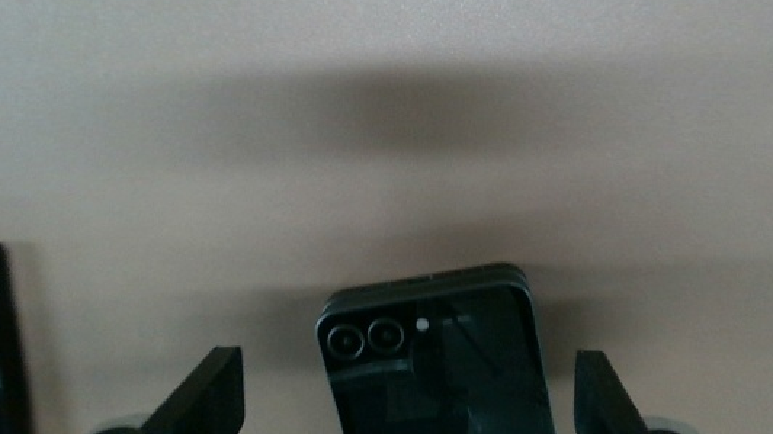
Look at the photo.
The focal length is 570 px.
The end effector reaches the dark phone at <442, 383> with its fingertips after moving 9 mm to the right, 15 mm down and 16 mm forward.
